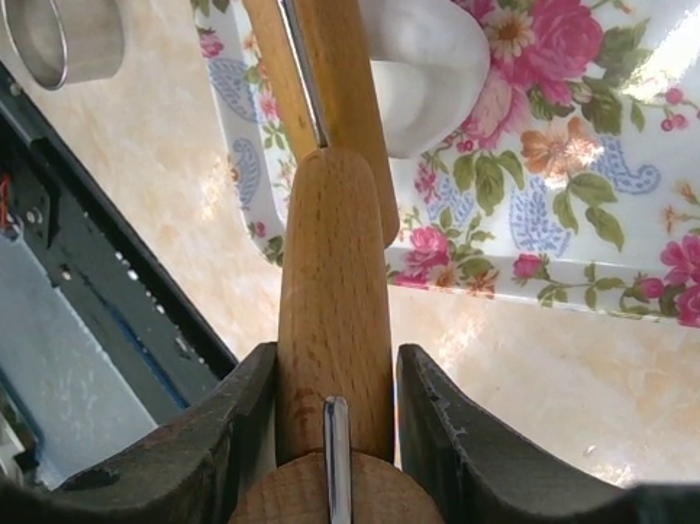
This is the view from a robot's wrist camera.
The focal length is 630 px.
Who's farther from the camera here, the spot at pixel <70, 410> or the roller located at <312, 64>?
the spot at pixel <70, 410>
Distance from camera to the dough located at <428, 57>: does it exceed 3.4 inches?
yes
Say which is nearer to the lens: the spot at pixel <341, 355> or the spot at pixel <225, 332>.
the spot at pixel <341, 355>
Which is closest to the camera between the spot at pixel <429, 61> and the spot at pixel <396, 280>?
the spot at pixel <429, 61>
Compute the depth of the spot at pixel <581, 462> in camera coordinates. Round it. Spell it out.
ten inches
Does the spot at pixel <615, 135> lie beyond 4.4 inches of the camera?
yes
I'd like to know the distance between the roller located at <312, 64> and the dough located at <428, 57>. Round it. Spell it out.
two inches
